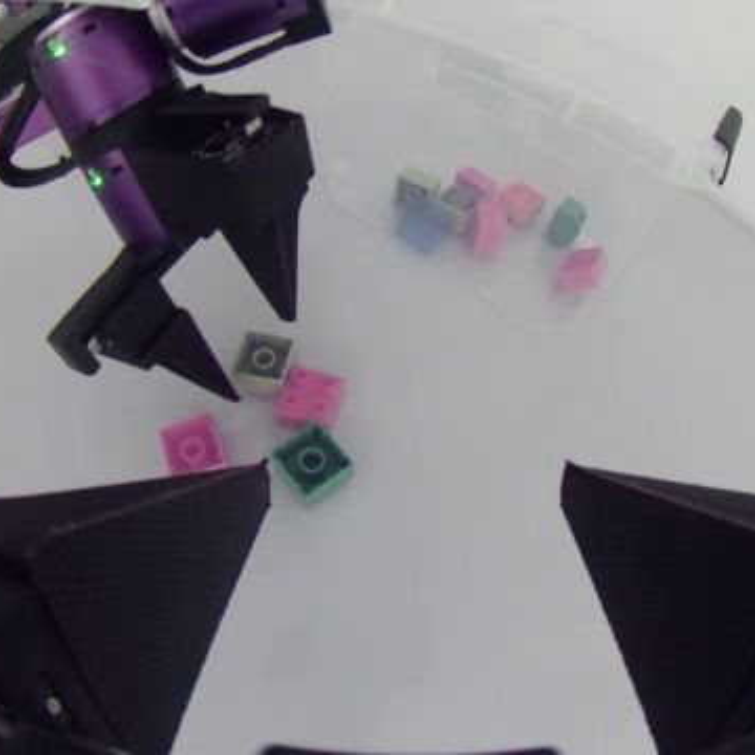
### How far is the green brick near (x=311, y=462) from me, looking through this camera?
Close to 24.1 cm.

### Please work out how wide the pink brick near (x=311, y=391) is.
Looks like 3.3 cm.

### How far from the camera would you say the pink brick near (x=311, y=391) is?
26.1 cm from the camera.

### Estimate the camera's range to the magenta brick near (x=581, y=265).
About 27.4 cm from the camera.

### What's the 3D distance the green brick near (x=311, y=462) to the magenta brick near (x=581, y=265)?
Roughly 19.3 cm.

